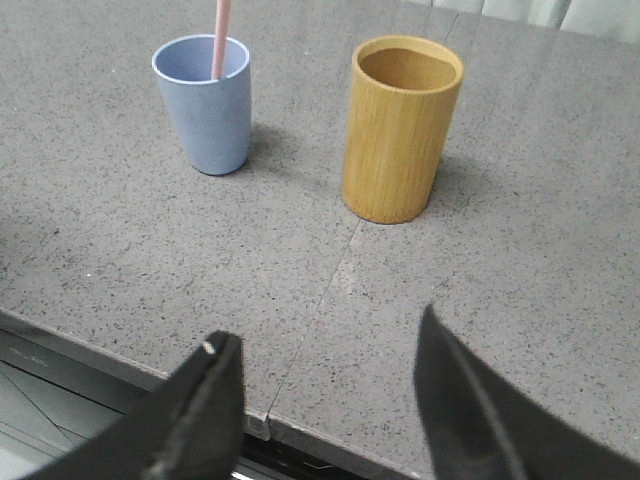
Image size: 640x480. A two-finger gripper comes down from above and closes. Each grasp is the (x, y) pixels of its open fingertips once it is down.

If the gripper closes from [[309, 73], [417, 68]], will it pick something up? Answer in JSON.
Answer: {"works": false, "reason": "slips"}

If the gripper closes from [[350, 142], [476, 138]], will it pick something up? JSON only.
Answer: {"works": false, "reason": "slips"}

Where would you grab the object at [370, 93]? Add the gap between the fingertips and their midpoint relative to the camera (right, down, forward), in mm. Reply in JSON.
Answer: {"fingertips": [[344, 88], [461, 104]], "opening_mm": 90, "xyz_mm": [65, -102, 380]}

